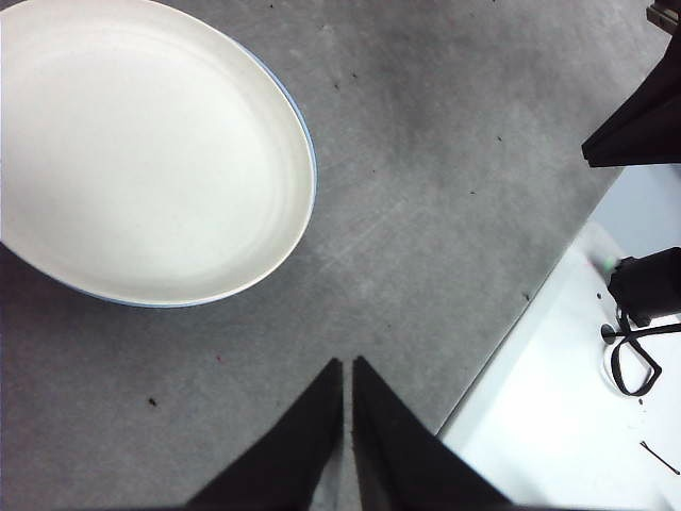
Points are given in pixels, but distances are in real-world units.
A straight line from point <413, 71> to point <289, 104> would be 0.19m long.
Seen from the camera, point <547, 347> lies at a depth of 0.43m.
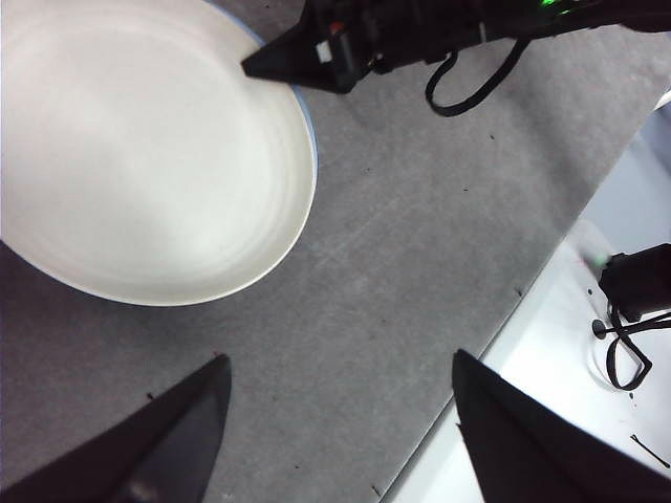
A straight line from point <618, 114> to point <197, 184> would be 0.57m long.
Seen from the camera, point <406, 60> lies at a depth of 0.28m.
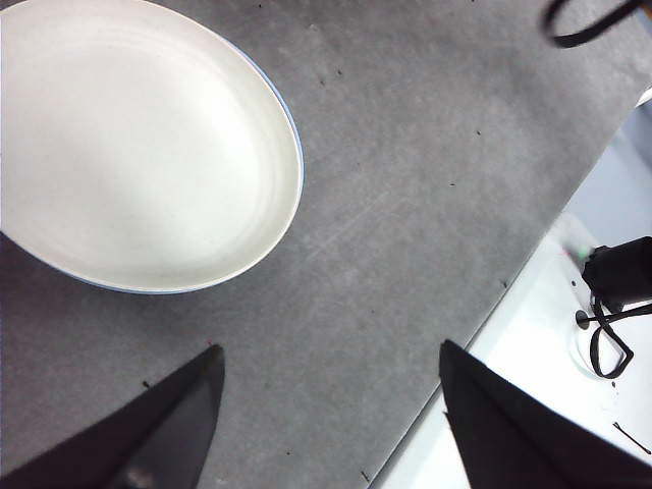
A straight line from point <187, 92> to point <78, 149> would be 0.08m long.
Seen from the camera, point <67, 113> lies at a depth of 0.28m.
